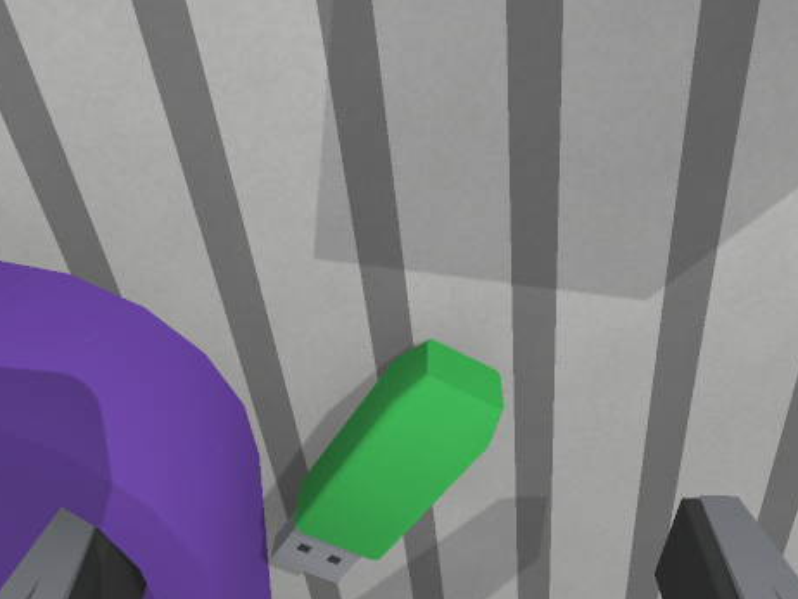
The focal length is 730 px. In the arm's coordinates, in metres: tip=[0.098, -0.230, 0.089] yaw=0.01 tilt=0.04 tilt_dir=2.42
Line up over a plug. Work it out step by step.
Plug: at (392, 460)
Where the gripper would land: (401, 487)
Offset right in the picture ≈ -0.001 m
Offset up in the picture ≈ 0.006 m
Picture right, in the arm's axes = (cos(yaw), sin(yaw)) = (cos(0.01), sin(0.01)) = (1.000, 0.010)
Picture up, in the arm's axes = (-sin(yaw), cos(yaw)) = (-0.010, 1.000)
Move = offset right × picture right + offset up × picture up = -0.001 × (1.000, 0.010) + 0.006 × (-0.010, 1.000) = (-0.001, 0.006) m
Target = tip + move = (0.098, -0.230) + (-0.001, 0.006) = (0.097, -0.224) m
Length of the move = √((-0.001)² + 0.006²) = 0.006 m
Lined up before the move (within 0.02 m)? 0.006 < 0.02, so yes
